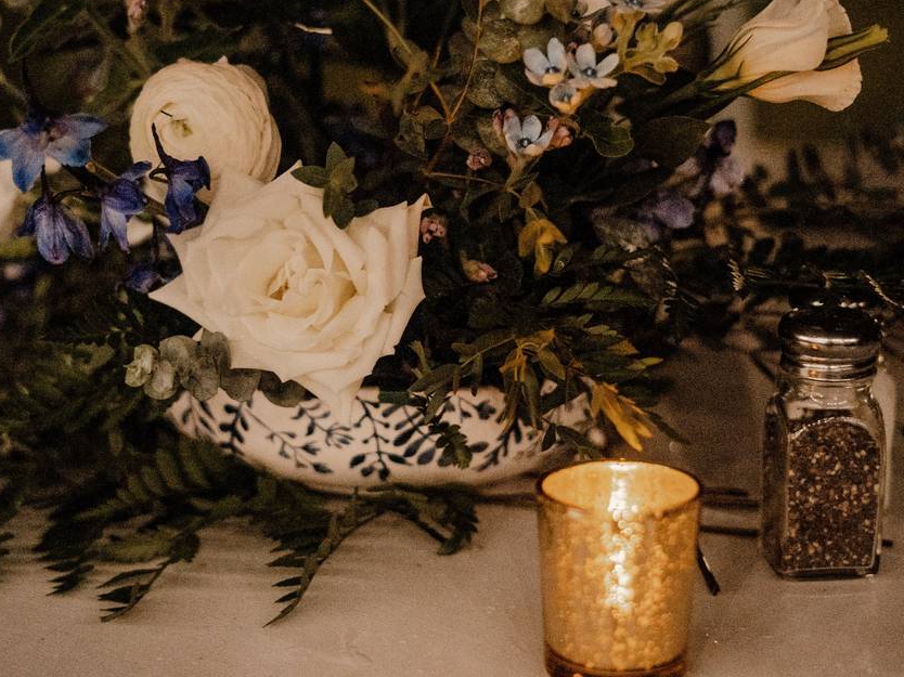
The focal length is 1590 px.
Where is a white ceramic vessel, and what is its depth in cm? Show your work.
Position in the image: (371, 440)
Edge pixels: (169, 417), (569, 456)
Size in the image = √((569 − 169)² + (456 − 417)²) = 402 px
Real size ≈ 16.5 cm
Depth = focal length × real size / size in the image = 1590 × 16.5 / 402 = 65.3 cm
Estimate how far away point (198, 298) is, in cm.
58.6
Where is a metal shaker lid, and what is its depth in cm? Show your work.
Position in the image: (830, 342)
Edge pixels: (779, 338), (880, 346)
Size in the image = √((880 − 779)² + (346 − 338)²) = 101 px
Real size ≈ 3.8 cm
Depth = focal length × real size / size in the image = 1590 × 3.8 / 101 = 59.8 cm
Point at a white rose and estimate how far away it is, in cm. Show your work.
Position in the image: (300, 284)
Edge pixels: (172, 243), (409, 316)
Size in the image = √((409 − 172)² + (316 − 243)²) = 248 px
Real size ≈ 9.0 cm
Depth = focal length × real size / size in the image = 1590 × 9.0 / 248 = 57.7 cm
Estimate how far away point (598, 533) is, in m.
0.540
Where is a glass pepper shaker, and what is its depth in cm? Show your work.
Position in the image: (824, 447)
Edge pixels: (819, 575), (830, 307)
Size in the image = √((830 − 819)² + (575 − 307)²) = 268 px
Real size ≈ 10.4 cm
Depth = focal length × real size / size in the image = 1590 × 10.4 / 268 = 61.7 cm
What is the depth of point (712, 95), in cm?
60.4
